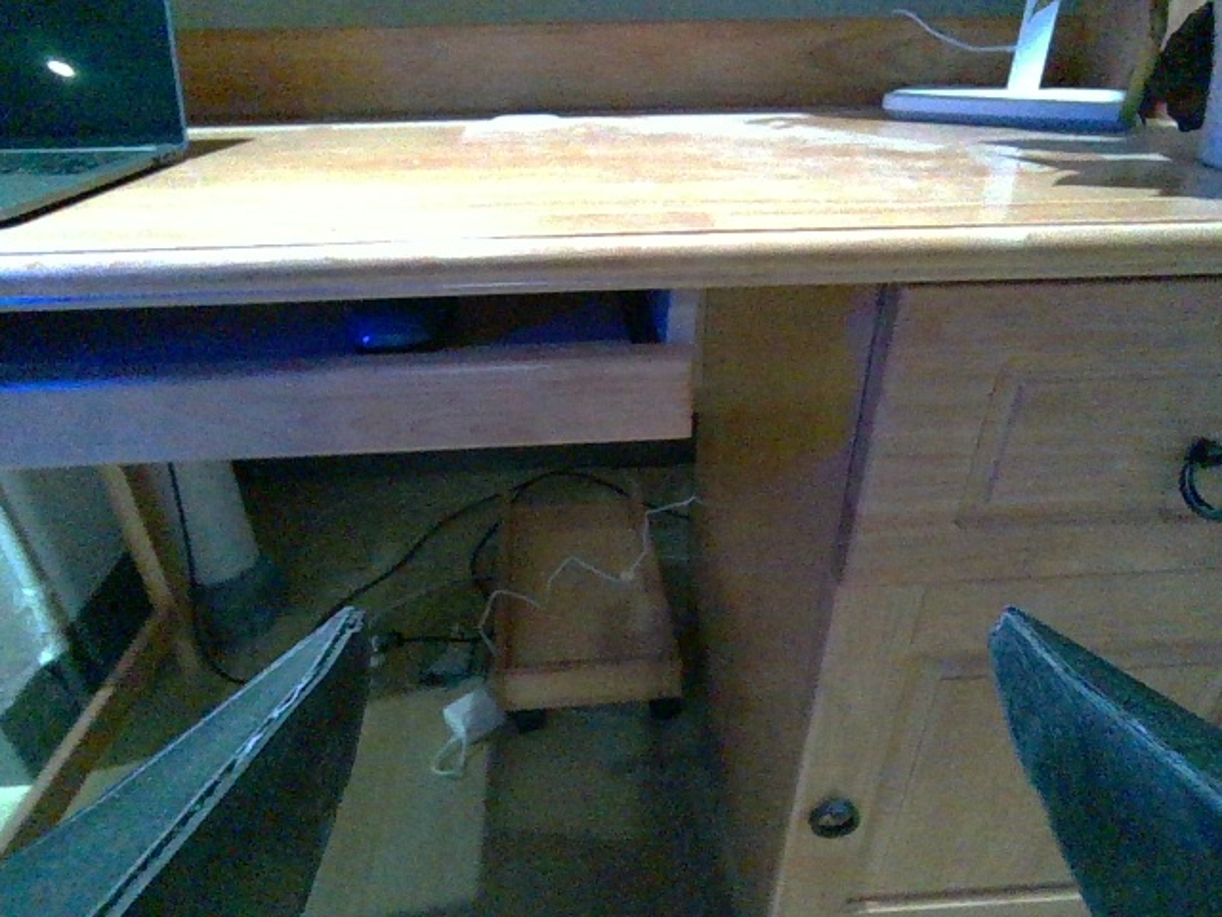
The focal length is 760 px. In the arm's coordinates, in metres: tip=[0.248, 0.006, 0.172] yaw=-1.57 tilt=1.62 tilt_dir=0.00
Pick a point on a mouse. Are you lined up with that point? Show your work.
Mouse: pixel (396, 331)
Spot straight below the gripper: (670, 736)
Gap right in the image ≈ -0.113 m
Gap up in the image ≈ 0.276 m
Image right, in the arm's axes = (cos(yaw), sin(yaw)) = (cos(-1.57), sin(-1.57)) = (0.001, -1.000)
Image up, in the arm's axes = (-sin(yaw), cos(yaw)) = (1.000, 0.001)
Move = gap right × image right + gap up × image up = -0.113 × (0.001, -1.000) + 0.276 × (1.000, 0.001) = (0.276, 0.113) m
Target = tip + move = (0.248, 0.006) + (0.276, 0.113) = (0.524, 0.119) m
Distance to move = √(0.276² + 0.113²) = 0.298 m
Lined up (within 0.02 m)? 0.298 ≥ 0.02, so no
